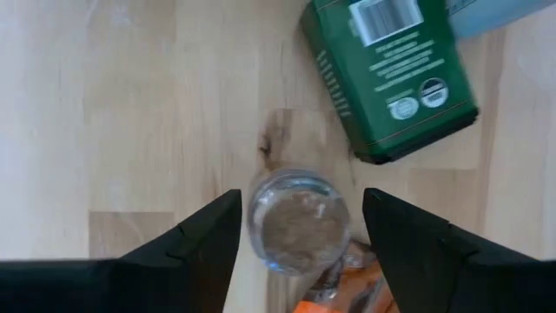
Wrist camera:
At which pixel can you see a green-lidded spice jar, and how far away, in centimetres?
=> This image doesn't seem to have a green-lidded spice jar in it.
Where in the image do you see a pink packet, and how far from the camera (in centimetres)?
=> This image doesn't seem to have a pink packet in it.
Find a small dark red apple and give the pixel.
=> I can't answer that: there isn't a small dark red apple in the photo.
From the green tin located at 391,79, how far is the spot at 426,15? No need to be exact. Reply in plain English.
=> The distance separating the green tin located at 391,79 and the spot at 426,15 is roughly 3 cm.
